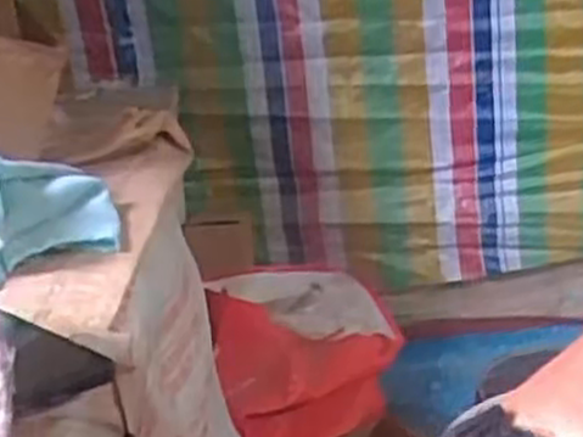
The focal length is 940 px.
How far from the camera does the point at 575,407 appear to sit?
0.967 ft

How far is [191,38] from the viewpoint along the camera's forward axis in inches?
50.38

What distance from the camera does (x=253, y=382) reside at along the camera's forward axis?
1.14 meters

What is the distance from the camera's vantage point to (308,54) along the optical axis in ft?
4.16

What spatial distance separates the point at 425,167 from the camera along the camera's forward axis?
130.6cm

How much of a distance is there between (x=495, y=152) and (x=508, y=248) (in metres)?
0.14

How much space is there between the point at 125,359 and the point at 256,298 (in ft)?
2.10

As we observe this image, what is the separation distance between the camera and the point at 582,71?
125.4 centimetres

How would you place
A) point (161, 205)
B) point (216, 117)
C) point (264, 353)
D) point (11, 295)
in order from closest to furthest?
1. point (11, 295)
2. point (161, 205)
3. point (264, 353)
4. point (216, 117)

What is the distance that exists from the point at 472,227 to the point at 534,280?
15.4 cm

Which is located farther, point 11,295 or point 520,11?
point 520,11

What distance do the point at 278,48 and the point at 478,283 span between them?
17.86 inches

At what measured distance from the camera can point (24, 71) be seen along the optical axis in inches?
30.62

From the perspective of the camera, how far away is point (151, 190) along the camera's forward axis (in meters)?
0.85

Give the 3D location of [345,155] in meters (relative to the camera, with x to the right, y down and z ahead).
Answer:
(0.074, -0.087, 1.302)

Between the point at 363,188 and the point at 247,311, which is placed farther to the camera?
the point at 363,188

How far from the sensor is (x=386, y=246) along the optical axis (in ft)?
4.39

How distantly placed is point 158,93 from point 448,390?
597mm

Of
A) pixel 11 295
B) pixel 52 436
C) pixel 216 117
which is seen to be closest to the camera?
pixel 52 436

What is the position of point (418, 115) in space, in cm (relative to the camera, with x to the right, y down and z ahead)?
(17.3, -14.2, 128.9)

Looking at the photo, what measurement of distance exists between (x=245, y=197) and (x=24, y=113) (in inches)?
21.29

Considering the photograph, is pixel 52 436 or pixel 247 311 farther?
pixel 247 311

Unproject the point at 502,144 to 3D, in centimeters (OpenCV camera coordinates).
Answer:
(28.8, -10.1, 128.3)
